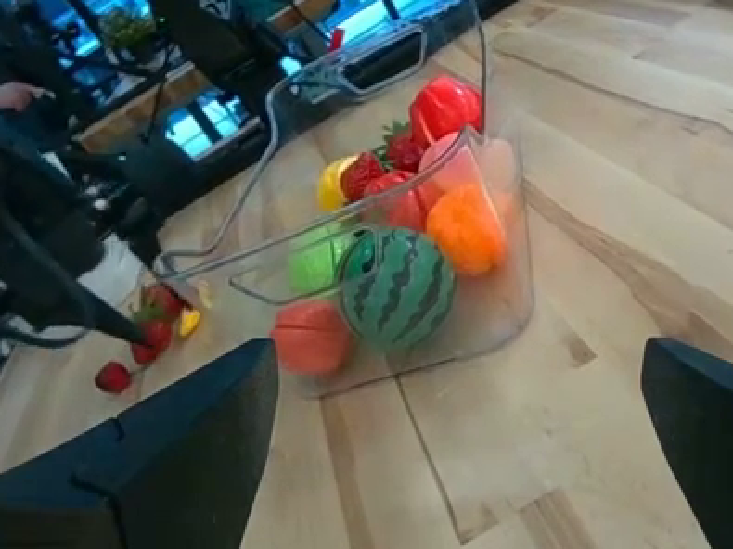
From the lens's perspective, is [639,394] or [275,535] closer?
[639,394]

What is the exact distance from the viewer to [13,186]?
0.36 meters

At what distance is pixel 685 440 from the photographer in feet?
0.30

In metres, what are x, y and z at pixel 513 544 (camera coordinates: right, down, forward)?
(0.054, 0.099, 0.218)

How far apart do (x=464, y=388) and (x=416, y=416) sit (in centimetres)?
2.7

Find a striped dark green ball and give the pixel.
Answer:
(394, 288)

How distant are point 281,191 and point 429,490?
1.360 feet

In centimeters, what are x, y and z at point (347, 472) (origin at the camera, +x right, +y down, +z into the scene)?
(-0.8, 9.2, 28.7)

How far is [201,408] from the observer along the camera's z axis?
0.258ft

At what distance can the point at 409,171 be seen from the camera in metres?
0.39

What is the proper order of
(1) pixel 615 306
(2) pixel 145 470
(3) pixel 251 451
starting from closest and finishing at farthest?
1. (2) pixel 145 470
2. (3) pixel 251 451
3. (1) pixel 615 306

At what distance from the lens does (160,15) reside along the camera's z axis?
0.62 m

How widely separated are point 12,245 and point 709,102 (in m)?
0.42

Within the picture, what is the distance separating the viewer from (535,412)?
25.5cm

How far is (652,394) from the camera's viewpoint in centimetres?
10.2

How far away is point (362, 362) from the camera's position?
1.082 ft

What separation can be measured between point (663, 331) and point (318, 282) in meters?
0.17

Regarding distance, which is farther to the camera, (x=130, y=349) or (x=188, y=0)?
(x=188, y=0)
